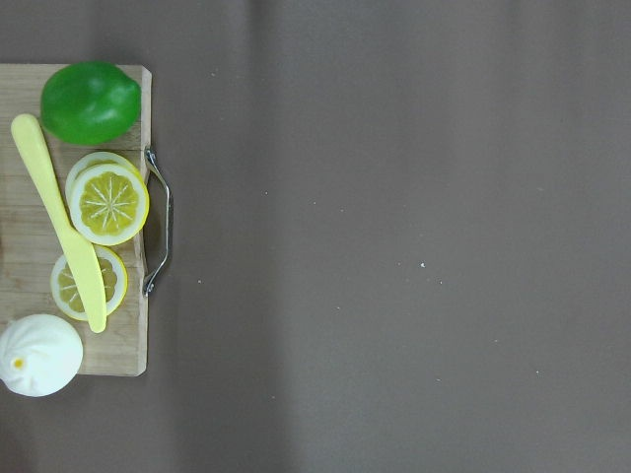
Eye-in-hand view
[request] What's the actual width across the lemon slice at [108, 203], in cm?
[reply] From the image, the width of the lemon slice at [108, 203] is estimated at 5.9 cm.
